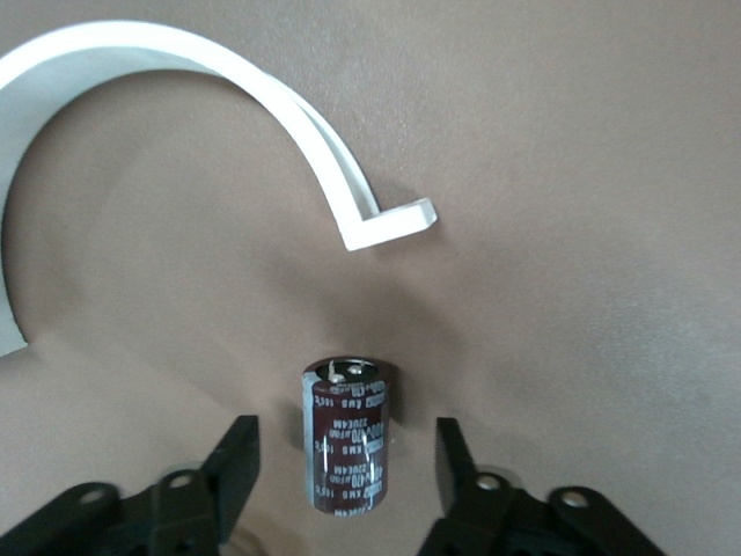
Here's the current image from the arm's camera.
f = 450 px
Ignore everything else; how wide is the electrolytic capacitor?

0.027 m

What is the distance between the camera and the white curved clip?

0.142 m

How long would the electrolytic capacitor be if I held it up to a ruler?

0.052 m

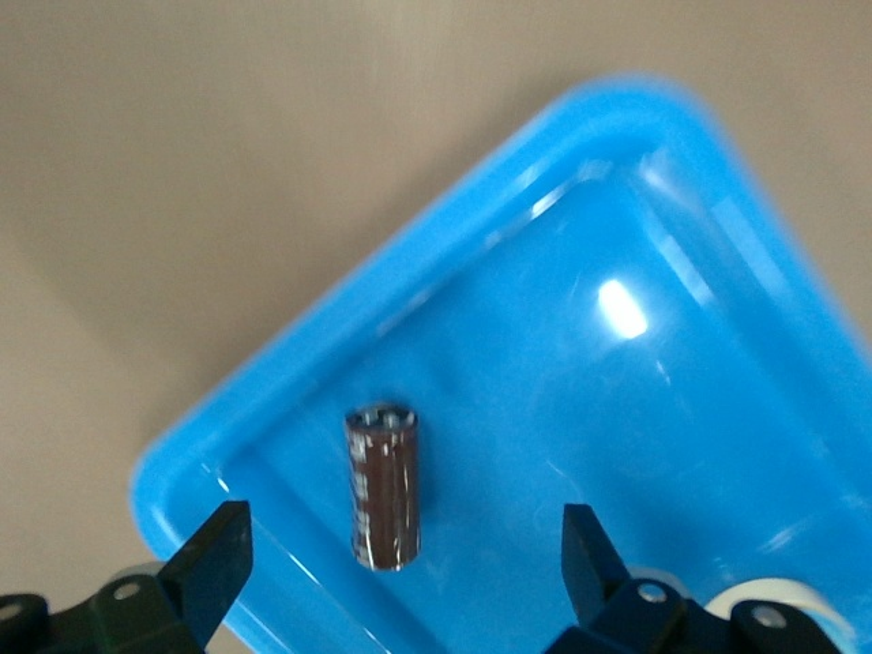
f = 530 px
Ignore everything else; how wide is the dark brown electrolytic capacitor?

0.026 m

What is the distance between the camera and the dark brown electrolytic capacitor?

0.201 m

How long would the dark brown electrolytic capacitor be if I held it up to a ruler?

0.067 m

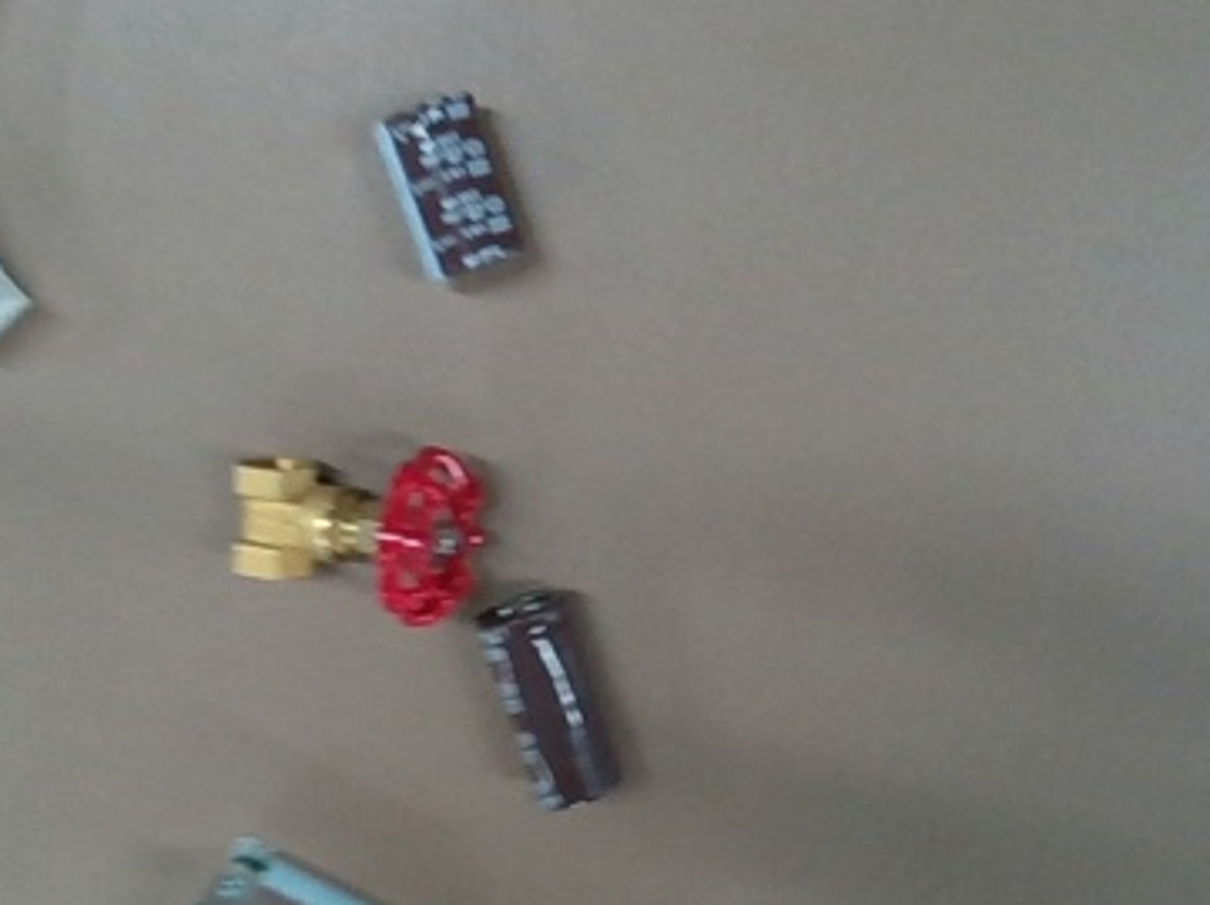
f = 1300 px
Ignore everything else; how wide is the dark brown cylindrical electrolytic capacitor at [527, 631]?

0.028 m

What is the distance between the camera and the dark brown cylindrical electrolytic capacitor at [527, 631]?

0.387 m

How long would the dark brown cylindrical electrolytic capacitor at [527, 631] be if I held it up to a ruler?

0.064 m

